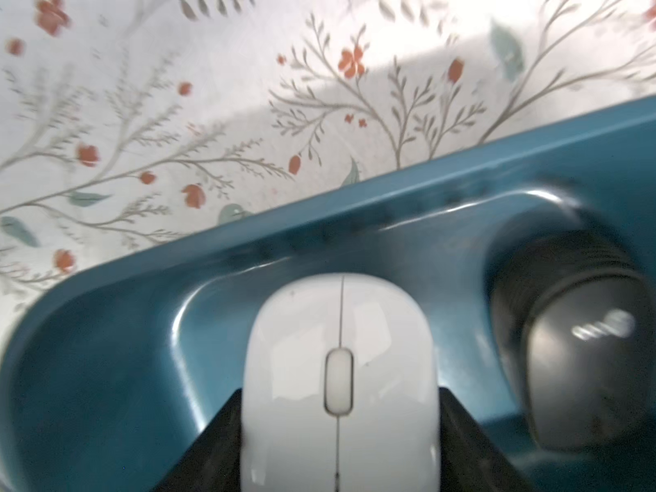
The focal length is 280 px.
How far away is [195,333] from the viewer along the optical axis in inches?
5.78

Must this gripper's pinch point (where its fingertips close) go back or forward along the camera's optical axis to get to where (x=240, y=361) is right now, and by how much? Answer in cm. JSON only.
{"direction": "forward", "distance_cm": 5.2}

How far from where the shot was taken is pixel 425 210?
13.0 centimetres

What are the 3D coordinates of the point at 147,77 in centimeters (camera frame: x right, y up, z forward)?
(-8.5, 7.5, 13.4)

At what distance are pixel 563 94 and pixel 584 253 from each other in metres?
0.071

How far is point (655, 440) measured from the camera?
113mm

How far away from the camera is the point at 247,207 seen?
0.139 meters

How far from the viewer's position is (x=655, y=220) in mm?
96

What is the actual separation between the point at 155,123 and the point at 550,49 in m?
0.187

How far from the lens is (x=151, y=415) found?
132mm

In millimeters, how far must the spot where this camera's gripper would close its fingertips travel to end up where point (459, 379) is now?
79

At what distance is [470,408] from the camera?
140 millimetres

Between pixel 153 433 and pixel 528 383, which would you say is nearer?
pixel 528 383

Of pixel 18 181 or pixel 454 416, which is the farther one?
pixel 18 181

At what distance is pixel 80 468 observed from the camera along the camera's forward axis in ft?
0.334

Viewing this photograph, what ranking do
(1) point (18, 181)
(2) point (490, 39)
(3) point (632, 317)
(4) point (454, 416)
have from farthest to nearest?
(1) point (18, 181) > (2) point (490, 39) > (3) point (632, 317) > (4) point (454, 416)

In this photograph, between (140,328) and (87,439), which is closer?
(87,439)

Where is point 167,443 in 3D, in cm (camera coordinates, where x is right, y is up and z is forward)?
(-7.7, -8.9, 13.6)

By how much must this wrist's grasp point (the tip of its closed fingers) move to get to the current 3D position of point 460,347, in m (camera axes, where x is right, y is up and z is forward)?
(0.063, 0.002, 0.042)

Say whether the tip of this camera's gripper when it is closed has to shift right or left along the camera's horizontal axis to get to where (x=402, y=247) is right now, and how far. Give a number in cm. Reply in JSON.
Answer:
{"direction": "right", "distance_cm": 3.2}

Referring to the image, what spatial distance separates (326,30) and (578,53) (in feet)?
0.376

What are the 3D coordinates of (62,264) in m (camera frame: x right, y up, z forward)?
(-0.138, -0.009, 0.149)

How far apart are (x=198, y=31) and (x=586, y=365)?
8.34 inches

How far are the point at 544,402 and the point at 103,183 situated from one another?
221 millimetres

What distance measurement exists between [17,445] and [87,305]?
0.144 feet

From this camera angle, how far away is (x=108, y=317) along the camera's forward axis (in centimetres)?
10.8

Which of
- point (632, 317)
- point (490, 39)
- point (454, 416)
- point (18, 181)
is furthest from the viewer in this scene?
point (18, 181)
